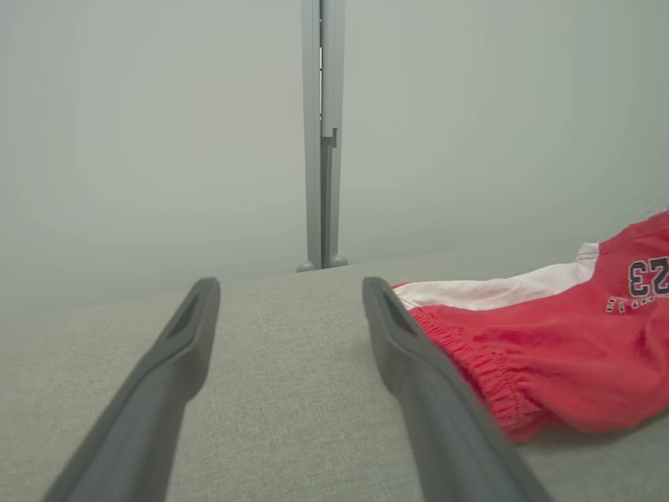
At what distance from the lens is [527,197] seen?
34.45 inches

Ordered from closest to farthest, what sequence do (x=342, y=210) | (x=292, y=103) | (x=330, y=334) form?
(x=330, y=334) < (x=292, y=103) < (x=342, y=210)

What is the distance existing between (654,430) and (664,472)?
1.27 inches

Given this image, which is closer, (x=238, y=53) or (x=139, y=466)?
(x=139, y=466)

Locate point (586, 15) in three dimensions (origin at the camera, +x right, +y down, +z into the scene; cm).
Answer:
(49.8, -46.8, 74.8)

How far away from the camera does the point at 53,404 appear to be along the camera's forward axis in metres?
0.231

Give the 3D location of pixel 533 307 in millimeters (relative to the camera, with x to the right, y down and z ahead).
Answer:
(169, 49, 320)

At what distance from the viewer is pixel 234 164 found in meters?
0.628

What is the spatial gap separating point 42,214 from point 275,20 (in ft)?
1.624

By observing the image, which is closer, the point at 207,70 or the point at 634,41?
the point at 207,70

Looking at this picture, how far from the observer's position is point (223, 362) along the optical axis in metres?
0.276

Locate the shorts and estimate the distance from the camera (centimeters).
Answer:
(598,326), 28.8 centimeters

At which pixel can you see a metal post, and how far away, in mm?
[328,120], 667 mm

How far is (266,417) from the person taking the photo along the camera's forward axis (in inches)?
9.08

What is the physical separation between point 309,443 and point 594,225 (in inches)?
40.51

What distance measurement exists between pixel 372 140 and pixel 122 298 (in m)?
0.562

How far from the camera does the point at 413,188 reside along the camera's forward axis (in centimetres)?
77.2

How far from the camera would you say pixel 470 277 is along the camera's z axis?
43.2 cm

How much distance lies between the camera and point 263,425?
0.224m
